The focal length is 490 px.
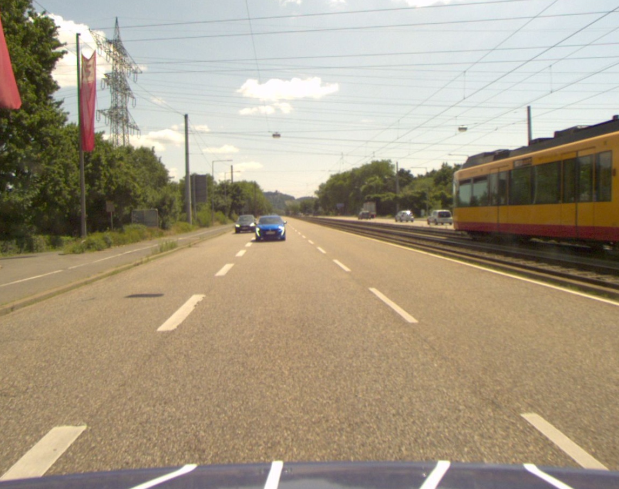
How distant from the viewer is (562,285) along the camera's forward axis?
36.1 feet

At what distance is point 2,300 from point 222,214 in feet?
209

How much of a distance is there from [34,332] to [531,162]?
15854 mm

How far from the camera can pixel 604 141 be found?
44.3 feet

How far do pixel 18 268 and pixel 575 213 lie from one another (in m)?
17.3

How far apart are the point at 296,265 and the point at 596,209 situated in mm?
8420

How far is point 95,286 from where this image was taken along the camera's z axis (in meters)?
12.1

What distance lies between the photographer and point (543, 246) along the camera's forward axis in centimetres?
2030

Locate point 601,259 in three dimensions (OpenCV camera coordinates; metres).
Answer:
(8.23, 0.38, 14.67)

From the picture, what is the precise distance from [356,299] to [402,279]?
8.74 feet

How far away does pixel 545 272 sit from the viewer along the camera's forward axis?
13405mm

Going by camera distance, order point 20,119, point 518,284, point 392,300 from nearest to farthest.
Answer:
point 392,300, point 518,284, point 20,119

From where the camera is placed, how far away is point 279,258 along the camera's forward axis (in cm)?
1782

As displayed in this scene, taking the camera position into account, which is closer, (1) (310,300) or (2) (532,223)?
(1) (310,300)

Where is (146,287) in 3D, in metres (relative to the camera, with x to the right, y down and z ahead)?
(-3.94, 1.01, 11.56)

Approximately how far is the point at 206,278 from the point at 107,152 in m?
26.7

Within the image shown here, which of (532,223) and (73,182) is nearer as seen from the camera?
(532,223)

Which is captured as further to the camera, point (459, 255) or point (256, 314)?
point (459, 255)

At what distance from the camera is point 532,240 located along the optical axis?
711 inches

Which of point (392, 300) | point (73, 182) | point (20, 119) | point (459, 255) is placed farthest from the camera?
point (73, 182)

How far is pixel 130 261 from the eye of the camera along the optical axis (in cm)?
1737

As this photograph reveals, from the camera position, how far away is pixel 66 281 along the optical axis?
1205cm

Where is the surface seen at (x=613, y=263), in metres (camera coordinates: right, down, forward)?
(8.27, 0.47, 14.17)
